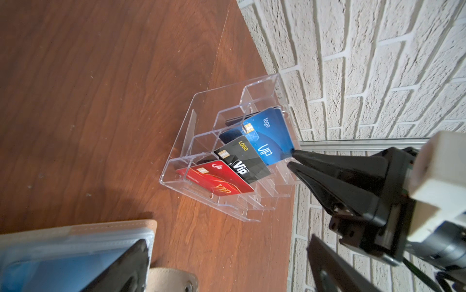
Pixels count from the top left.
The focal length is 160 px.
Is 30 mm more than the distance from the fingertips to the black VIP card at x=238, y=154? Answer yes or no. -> no
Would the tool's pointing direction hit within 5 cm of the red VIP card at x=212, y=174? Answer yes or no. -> yes
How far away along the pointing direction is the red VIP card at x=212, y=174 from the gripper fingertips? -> It's 8.0 cm.
